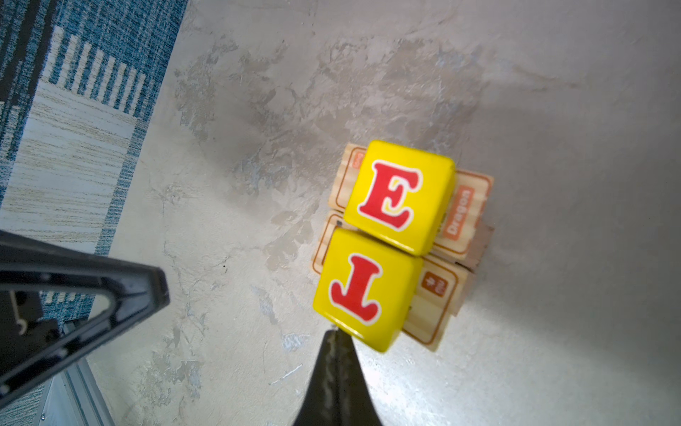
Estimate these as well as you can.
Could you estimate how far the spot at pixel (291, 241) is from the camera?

about 8.2 in

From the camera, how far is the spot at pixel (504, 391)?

about 5.1 in

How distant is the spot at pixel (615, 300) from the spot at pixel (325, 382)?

about 5.6 in

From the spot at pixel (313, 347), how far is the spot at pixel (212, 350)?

about 4.8 in

